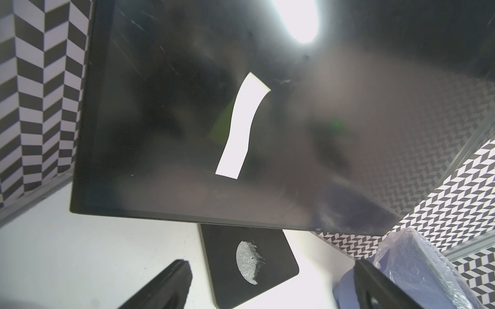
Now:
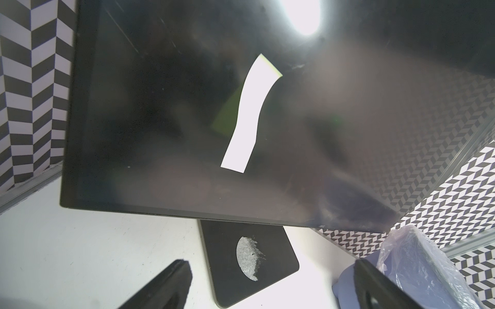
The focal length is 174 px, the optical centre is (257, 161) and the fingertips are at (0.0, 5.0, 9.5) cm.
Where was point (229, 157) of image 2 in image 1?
[223, 165]
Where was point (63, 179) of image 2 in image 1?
[73, 187]
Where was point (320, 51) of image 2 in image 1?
[306, 66]
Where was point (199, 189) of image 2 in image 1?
[197, 195]
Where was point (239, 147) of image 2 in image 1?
[232, 155]
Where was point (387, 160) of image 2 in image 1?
[386, 163]
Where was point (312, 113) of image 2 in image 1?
[312, 118]
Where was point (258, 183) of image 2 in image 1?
[256, 188]
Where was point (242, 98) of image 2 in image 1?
[234, 111]
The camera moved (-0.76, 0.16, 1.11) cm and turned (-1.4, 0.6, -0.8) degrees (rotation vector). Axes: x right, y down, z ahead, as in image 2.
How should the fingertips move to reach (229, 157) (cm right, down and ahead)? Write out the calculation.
In image 1: (223, 165)
Lens distortion: small
Without the rotation = (223, 165) rotated by (1.4, -0.6, 0.8) degrees = (221, 160)
Parallax in x = 221 - 229 = -8 px, too small to triangulate
Depth by eye ≈ 15.2 cm
Right of the camera = (x - centre x) * depth / focal length = (229 - 257) * 15.2 / 174 = -2.4 cm
Down from the camera = (y - centre y) * depth / focal length = (157 - 161) * 15.2 / 174 = -0.3 cm
From the fingertips = (right, down, depth) - fingertips = (-2.4, -0.3, 15.2) - (0.0, 5.0, 9.5) = (-2.4, -5.3, 5.7) cm
Is that point where the fingertips would close? no
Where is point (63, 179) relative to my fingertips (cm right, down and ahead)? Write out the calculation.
In image 1: (73, 187)
Lens distortion: small
Without the rotation = (73, 187) rotated by (1.4, -0.6, 0.8) degrees = (69, 180)
Parallax in x = 69 - 63 = 6 px, too small to triangulate
Depth by eye ≈ 11.1 cm
Right of the camera = (x - centre x) * depth / focal length = (63 - 257) * 11.1 / 174 = -12.4 cm
Down from the camera = (y - centre y) * depth / focal length = (179 - 161) * 11.1 / 174 = 1.1 cm
From the fingertips = (right, down, depth) - fingertips = (-12.4, 1.1, 11.1) - (0.0, 5.0, 9.5) = (-12.4, -3.9, 1.6) cm
Is that point where the fingertips would close? no
